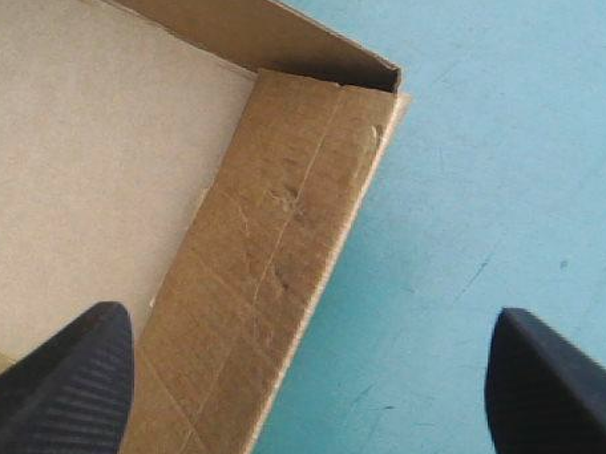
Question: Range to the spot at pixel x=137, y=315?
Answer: 31.1cm

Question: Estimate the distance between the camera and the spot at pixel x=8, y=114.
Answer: 30.4cm

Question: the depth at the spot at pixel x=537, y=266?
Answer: 32.0cm

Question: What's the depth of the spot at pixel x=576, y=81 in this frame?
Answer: 31.8cm

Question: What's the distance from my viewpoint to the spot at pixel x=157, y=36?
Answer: 30.5cm

